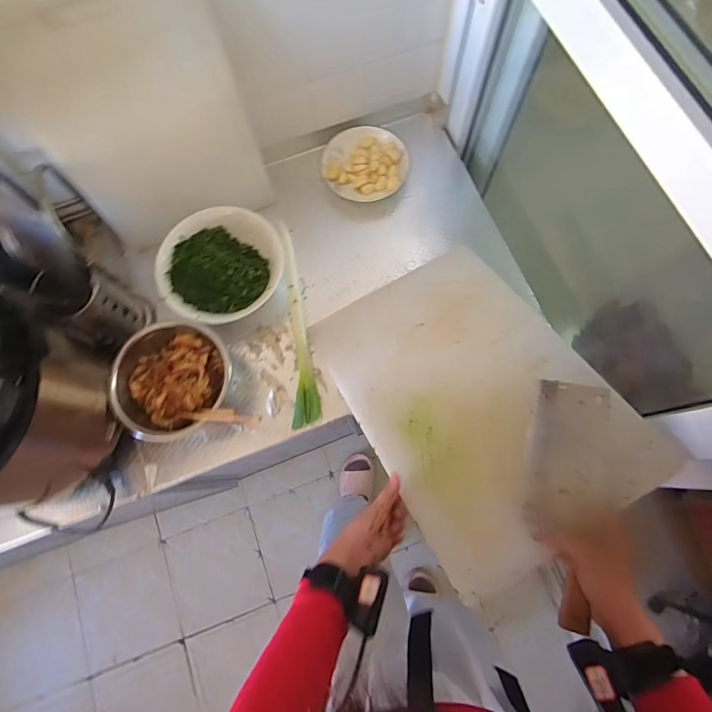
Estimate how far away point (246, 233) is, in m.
0.718
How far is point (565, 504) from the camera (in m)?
0.527
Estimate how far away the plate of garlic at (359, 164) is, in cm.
83.1
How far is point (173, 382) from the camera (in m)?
0.661
